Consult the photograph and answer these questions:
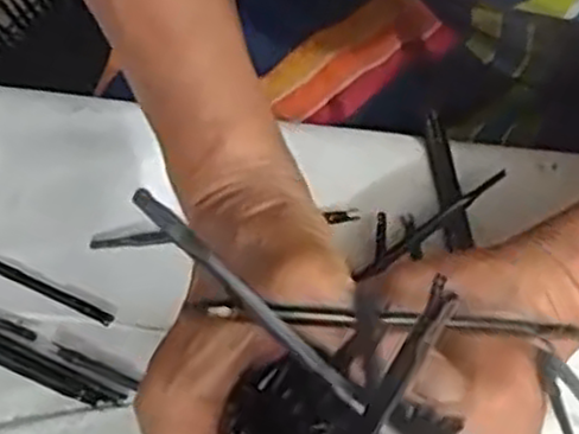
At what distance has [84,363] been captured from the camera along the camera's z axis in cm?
42.4

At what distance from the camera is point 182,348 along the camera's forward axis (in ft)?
0.872

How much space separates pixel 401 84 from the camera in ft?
1.687

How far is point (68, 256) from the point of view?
0.442 m

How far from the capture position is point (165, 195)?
0.445 meters

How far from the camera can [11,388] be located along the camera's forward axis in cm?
42.5

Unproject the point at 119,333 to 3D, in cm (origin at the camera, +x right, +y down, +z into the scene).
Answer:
(-8.2, 5.7, 42.8)

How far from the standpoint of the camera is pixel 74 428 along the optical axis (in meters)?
0.418

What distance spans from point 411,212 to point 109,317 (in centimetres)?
15.7

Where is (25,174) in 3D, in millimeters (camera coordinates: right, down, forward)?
(-137, -22, 459)

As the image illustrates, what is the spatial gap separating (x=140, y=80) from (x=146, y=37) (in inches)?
0.65

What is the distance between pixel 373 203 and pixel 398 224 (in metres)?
0.018

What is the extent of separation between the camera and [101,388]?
1.377 feet

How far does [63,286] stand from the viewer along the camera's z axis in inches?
17.12

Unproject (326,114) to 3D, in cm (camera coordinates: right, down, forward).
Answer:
(2.3, -6.1, 50.4)
